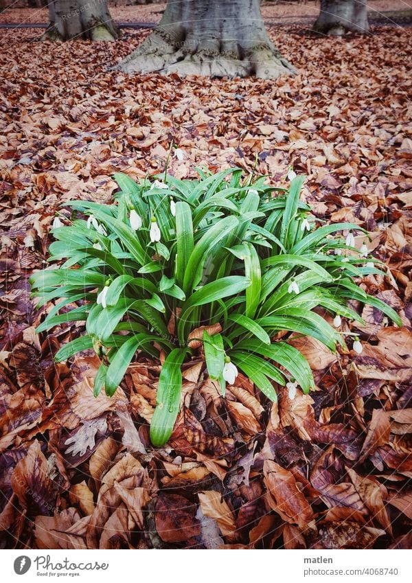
Is the width of the snowdrop plant above 0.2 m?
Yes.
Work out whether the green strap-shaped leaf at (167,397) or the snowdrop plant is the more distant one.
The snowdrop plant is further away.
Width of the curled dry leaf at (33,483) please.
Looks like 0.037 m.
Quick check: width of the green strap-shaped leaf at (167,397)?
About 0.021 m, judging by the image.
